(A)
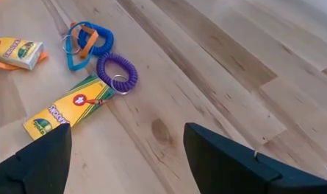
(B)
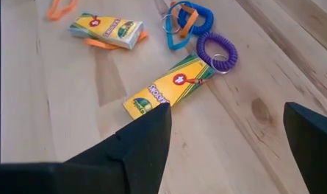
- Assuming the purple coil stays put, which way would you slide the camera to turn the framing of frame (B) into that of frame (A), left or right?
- Right
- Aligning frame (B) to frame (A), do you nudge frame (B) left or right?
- Left
